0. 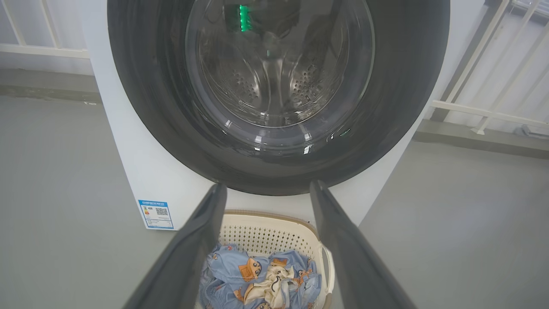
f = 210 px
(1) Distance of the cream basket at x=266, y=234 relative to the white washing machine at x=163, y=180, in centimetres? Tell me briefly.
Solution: Roughly 27.2 centimetres in a straight line.
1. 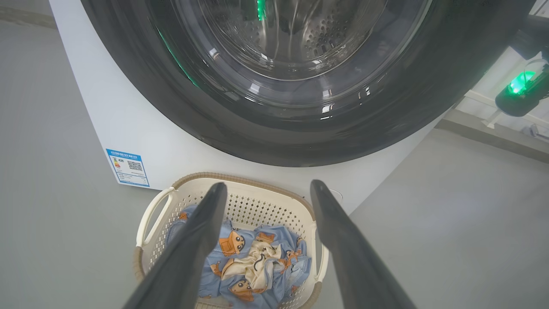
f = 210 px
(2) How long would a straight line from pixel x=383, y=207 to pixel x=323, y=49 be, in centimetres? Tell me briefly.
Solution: Around 54.1 centimetres.
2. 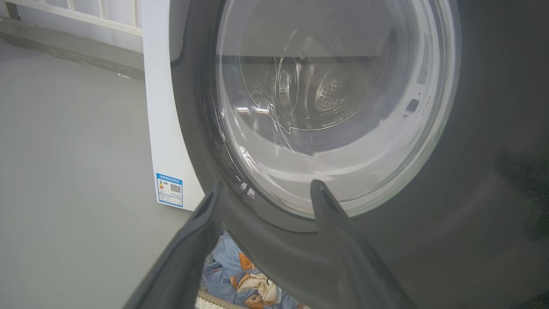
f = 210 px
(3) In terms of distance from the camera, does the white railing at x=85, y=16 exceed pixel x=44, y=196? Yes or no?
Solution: Yes
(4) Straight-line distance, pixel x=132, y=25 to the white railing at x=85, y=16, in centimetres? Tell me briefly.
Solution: Straight line: 23.4 centimetres.
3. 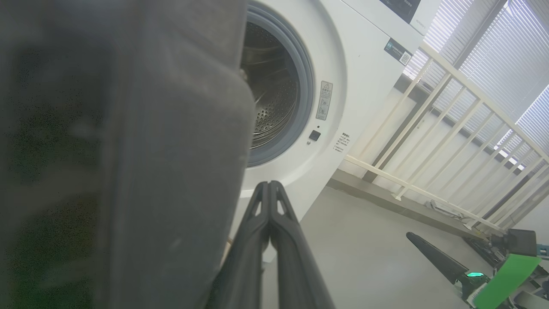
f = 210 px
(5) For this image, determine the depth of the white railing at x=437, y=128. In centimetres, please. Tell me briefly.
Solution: That's 128.8 centimetres.
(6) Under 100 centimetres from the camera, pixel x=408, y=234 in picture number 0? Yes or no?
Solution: Yes
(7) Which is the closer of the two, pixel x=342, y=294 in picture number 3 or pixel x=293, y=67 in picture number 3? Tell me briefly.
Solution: The closer one is pixel x=293, y=67 in picture number 3.
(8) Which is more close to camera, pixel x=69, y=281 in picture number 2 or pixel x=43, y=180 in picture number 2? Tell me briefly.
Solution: I'd say pixel x=69, y=281 in picture number 2.
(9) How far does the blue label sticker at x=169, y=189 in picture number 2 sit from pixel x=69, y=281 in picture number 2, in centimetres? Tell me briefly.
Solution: Looks like 25.8 centimetres.
